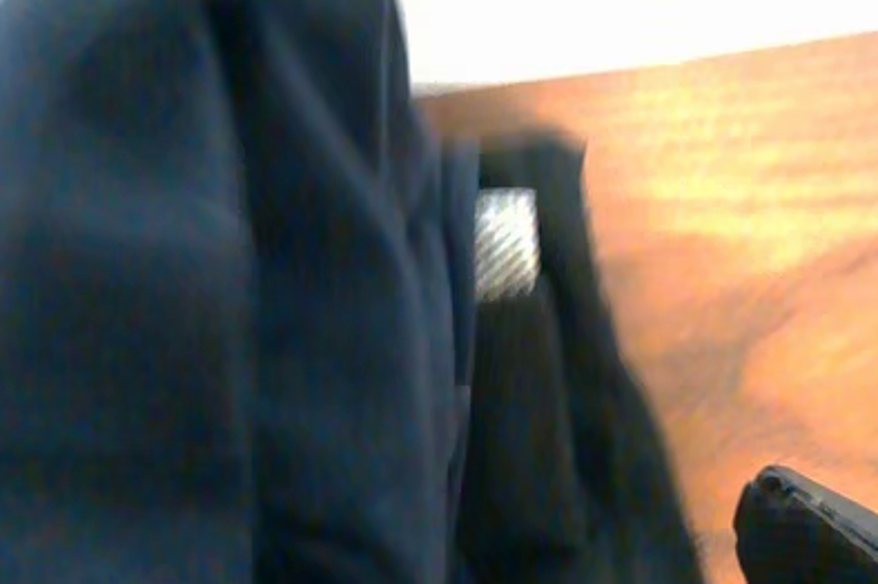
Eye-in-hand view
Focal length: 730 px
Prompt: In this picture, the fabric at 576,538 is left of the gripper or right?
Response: Right.

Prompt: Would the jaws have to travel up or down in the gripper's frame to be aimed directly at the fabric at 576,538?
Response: Down.

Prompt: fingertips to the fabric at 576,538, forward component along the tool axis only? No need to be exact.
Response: Around 0.03 m.

